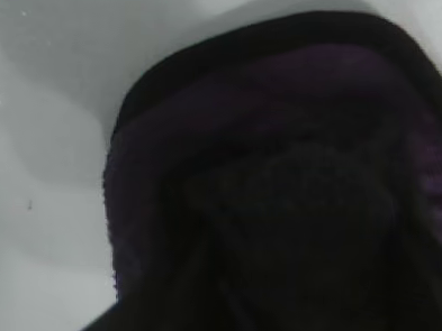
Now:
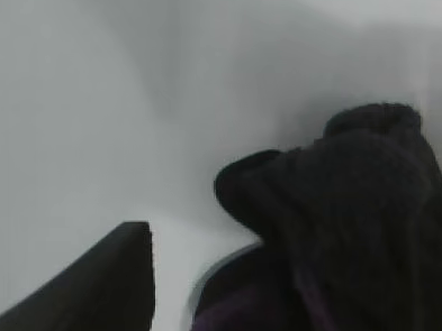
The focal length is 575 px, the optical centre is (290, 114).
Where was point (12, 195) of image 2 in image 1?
out of view
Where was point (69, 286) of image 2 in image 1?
on the gripper
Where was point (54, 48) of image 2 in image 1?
out of view
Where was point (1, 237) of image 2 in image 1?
out of view
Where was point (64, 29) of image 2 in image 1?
out of view
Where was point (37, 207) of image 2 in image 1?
out of view
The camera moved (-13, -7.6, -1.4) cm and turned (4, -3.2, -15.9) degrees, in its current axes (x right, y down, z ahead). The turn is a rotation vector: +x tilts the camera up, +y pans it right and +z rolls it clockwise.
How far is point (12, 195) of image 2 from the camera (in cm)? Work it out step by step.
In image 1: out of view, so can't triangulate
Estimated depth: about 19.0 cm
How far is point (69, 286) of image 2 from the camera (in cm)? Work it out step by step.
In image 1: it moves with the camera, so can't triangulate
Estimated depth: about 9.1 cm
